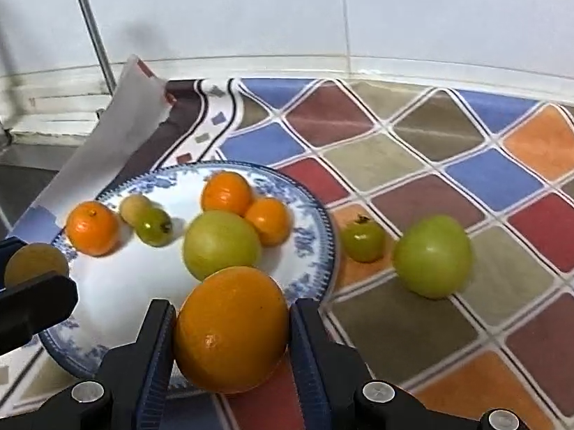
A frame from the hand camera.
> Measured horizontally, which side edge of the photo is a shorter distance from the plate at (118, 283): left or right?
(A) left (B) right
A
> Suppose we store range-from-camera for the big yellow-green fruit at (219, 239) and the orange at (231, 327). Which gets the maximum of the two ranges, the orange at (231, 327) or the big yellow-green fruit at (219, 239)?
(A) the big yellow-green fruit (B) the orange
A
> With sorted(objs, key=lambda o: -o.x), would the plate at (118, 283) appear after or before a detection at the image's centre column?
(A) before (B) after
B
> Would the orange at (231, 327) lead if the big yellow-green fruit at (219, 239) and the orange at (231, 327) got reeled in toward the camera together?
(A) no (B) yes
B
